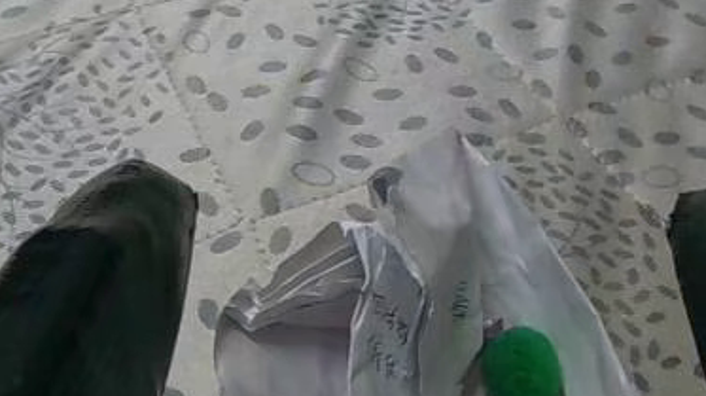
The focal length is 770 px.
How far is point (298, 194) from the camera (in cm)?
21.2
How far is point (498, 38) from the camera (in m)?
0.261
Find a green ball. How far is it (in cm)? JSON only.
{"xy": [521, 368], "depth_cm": 16.8}
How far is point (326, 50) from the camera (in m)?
0.253
